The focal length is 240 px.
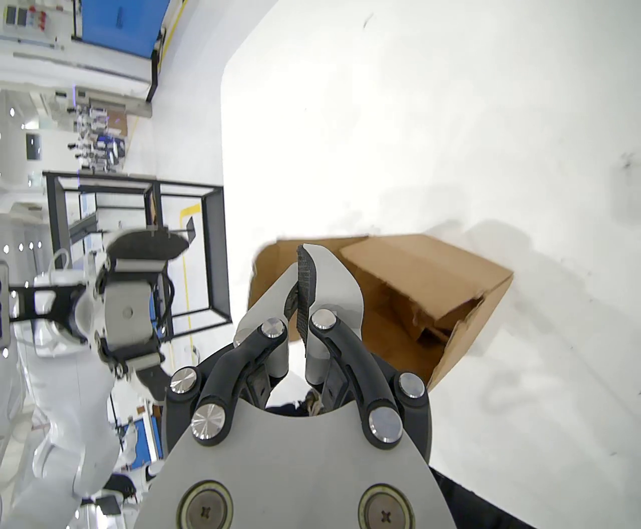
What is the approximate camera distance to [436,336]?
0.698ft

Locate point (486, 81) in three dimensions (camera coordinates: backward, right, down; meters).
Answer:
(-0.164, 0.144, -0.140)

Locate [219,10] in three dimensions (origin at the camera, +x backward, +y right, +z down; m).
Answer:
(-1.770, -0.619, -2.024)

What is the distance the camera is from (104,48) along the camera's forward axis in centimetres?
275.5

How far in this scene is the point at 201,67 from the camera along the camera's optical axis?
2125mm

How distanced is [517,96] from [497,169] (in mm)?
52

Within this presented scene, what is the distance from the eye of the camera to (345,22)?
0.252 meters

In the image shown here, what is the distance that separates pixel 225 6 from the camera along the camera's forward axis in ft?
5.576

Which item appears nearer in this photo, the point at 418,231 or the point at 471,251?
the point at 471,251

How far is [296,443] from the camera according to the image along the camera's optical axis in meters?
0.056

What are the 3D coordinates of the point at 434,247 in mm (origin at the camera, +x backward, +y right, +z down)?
(-184, 106, -12)

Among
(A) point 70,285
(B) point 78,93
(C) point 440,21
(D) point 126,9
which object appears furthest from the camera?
(B) point 78,93

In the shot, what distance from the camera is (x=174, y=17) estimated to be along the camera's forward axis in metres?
2.515

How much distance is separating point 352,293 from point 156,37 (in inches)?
163.19

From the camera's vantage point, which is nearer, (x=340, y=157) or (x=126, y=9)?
(x=340, y=157)

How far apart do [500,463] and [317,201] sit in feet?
1.068

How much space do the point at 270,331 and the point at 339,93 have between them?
0.300 meters

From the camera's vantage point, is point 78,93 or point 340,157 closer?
point 340,157

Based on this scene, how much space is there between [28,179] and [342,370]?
18.078ft

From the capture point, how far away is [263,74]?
382 millimetres

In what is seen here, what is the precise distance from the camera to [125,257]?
7.35 inches

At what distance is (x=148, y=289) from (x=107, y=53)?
4.301 metres

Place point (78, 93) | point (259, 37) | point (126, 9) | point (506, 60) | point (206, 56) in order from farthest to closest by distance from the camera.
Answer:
point (78, 93)
point (126, 9)
point (206, 56)
point (259, 37)
point (506, 60)
